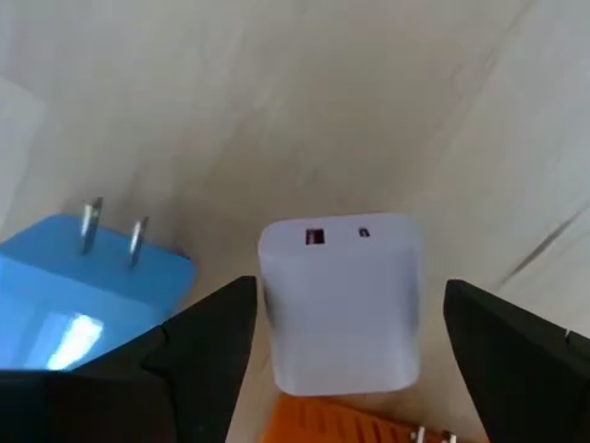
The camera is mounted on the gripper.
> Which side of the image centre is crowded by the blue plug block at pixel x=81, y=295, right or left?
left
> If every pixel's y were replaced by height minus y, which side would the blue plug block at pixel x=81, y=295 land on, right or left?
left
